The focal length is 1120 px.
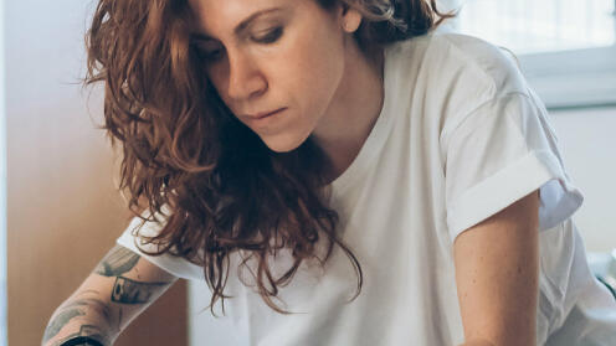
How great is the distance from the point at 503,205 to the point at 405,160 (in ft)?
0.70

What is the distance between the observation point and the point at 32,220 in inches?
127

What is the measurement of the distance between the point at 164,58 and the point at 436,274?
15.2 inches

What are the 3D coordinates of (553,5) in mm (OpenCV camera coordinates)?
(710, -489, 3412)

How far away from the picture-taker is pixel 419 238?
4.11 ft

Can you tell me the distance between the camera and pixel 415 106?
125 centimetres

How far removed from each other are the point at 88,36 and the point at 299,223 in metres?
0.32

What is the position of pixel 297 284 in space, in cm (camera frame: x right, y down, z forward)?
(-1, 13, 128)

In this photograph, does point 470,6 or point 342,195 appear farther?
point 470,6

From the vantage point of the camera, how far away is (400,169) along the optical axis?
1.26 meters

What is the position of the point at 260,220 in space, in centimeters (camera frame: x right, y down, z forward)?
(-5, 5, 124)

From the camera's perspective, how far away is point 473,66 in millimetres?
1202

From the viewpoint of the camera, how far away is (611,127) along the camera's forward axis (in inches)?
123

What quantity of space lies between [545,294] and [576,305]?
0.09 metres

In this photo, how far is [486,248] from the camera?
3.52 feet

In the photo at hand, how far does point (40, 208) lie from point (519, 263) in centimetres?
239

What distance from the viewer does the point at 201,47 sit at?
119 cm

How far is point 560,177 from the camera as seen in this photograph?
3.59ft

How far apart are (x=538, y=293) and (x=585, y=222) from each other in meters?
2.09

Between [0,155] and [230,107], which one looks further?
[0,155]

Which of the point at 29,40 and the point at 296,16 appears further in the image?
the point at 29,40
